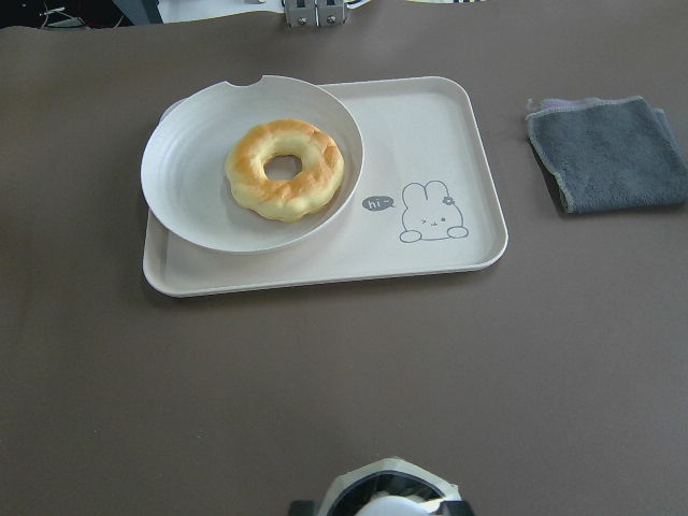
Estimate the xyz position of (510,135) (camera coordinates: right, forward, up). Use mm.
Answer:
(162, 488, 122)

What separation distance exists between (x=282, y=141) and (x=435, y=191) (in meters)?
0.15

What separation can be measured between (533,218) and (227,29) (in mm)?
399

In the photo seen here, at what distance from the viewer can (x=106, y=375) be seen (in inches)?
15.16

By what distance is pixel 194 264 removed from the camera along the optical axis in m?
0.43

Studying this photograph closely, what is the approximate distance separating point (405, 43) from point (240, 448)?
0.45 meters

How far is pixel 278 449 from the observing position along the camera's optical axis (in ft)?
1.17

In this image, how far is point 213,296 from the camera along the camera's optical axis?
41.5cm

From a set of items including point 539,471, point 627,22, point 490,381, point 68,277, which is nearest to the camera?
point 539,471

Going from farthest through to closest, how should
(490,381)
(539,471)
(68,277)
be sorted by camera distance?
(68,277) → (490,381) → (539,471)

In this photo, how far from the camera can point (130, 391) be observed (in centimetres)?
37.9

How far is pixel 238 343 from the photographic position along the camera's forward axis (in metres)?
0.40

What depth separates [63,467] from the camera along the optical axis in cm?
35.4

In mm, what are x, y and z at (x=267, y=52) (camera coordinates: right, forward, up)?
(-85, 553, 231)

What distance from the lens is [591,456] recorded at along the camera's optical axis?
0.35 metres

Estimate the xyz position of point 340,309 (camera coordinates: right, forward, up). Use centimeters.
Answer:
(-0.3, 40.6, -3.9)

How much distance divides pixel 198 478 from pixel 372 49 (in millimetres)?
454

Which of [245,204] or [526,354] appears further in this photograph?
[245,204]

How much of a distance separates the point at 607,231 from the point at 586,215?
22 mm

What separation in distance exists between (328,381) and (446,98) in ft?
1.02

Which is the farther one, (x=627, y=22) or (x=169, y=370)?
(x=627, y=22)

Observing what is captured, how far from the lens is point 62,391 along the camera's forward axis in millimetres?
380
